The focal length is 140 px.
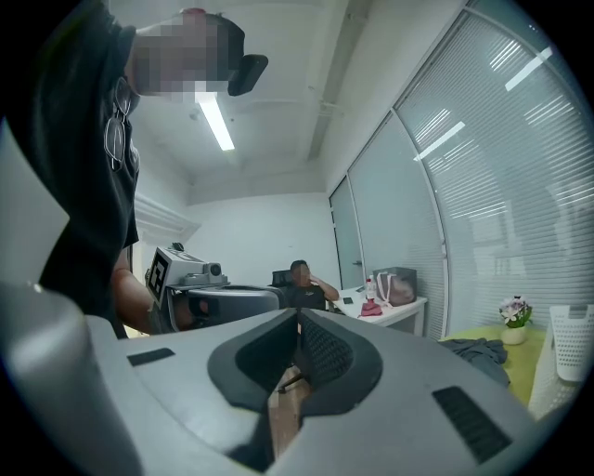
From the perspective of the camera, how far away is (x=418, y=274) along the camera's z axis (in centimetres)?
86.7

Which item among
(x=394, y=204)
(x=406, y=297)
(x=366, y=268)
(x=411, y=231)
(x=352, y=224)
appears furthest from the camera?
(x=352, y=224)

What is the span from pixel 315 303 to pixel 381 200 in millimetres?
1177

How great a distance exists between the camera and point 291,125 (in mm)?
1950

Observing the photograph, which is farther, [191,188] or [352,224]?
[191,188]

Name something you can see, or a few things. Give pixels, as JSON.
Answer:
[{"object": "small flower pot", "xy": [512, 311]}]

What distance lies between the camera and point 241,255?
237.8 centimetres

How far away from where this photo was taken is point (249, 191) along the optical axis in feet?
8.309

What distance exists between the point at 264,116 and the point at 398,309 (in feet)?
9.067

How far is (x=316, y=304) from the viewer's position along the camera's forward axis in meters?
1.226

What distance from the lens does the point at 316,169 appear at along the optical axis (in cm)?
270.7

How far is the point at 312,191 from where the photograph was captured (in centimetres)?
262.0

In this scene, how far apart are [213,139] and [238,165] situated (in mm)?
708

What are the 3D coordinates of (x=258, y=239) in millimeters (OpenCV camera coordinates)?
(-725, 42, 2434)

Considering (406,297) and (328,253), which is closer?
(406,297)

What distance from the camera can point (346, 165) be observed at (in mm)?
1749

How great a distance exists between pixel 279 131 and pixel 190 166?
1903 mm

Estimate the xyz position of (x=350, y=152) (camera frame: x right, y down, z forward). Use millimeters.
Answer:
(664, -1104, 1597)
